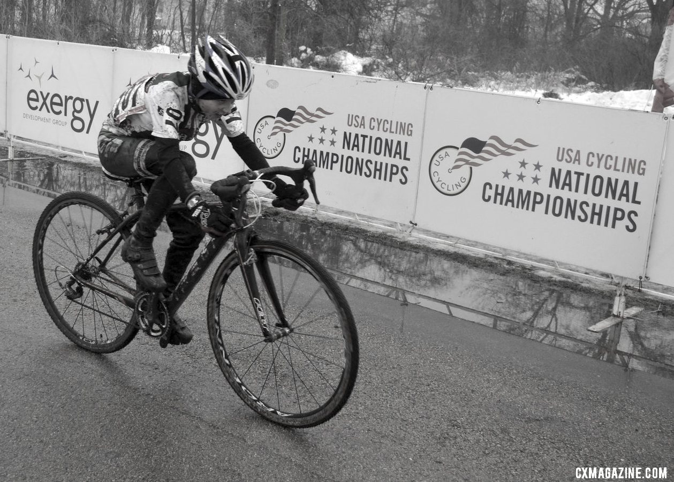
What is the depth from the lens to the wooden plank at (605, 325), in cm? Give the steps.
Edges: (591, 332), (621, 317)
Actual span parallel to the image plane: about 27.2 cm
Span in pixels = sqrt((621 - 591)^2 + (332 - 317)^2) = 34 px
Focal length: about 760 px
Depth = focal length * actual span / span in pixels = 760 * 27.2 / 34 = 608.0 cm
